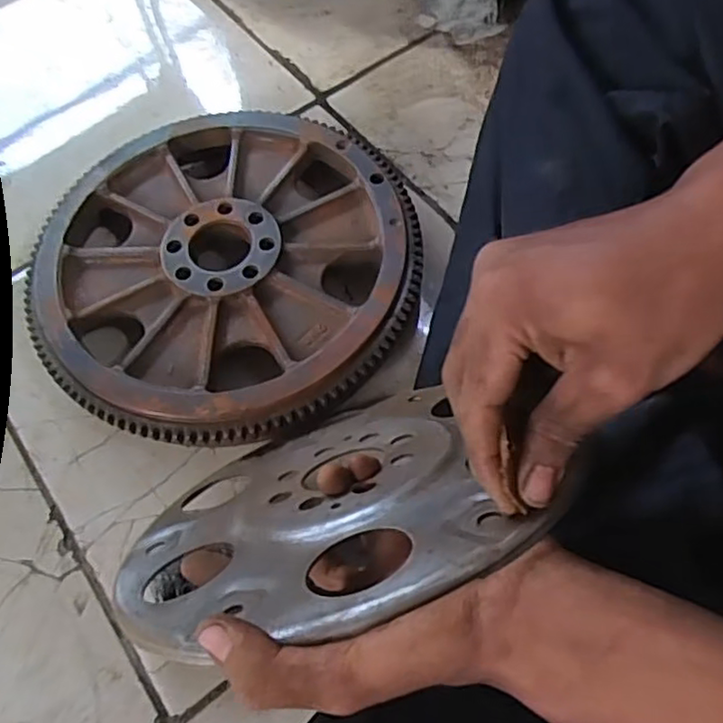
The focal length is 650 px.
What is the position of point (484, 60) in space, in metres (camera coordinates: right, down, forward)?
(0.130, -0.318, 0.692)

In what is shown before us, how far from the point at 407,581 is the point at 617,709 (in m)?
0.08

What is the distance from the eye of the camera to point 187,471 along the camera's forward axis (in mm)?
497

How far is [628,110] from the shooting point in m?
0.35

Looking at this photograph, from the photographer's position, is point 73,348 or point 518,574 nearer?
point 518,574

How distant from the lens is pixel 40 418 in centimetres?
52.0

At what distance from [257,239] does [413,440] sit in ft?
0.81

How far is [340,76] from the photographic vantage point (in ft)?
2.25

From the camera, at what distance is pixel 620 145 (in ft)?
1.16

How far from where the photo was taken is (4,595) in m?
0.46

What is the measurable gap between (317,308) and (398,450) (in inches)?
7.15

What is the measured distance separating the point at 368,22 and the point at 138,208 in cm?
36.3

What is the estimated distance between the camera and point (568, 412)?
0.25 metres

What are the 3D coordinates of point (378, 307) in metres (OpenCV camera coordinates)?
(0.013, -0.041, 0.496)

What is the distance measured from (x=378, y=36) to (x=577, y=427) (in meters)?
0.59

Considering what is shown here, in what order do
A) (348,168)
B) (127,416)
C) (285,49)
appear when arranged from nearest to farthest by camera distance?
(127,416)
(348,168)
(285,49)

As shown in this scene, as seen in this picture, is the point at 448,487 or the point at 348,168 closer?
the point at 448,487

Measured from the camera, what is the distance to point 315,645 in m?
0.24

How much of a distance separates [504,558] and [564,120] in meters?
0.26

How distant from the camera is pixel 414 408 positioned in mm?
452

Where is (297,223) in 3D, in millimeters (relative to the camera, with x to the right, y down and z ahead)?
(-54, -117, 555)

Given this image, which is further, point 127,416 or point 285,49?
point 285,49

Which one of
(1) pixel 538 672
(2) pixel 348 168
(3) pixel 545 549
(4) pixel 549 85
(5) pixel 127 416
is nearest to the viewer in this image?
(1) pixel 538 672
